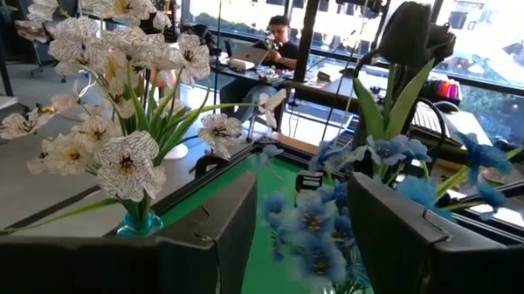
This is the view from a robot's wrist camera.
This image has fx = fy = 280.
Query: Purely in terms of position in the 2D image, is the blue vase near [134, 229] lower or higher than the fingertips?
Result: lower
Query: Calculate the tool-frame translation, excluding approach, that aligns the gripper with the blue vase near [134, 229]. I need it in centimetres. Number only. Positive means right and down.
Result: [-18.1, 16.7]
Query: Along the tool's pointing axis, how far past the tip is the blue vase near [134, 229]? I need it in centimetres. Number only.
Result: 19.1
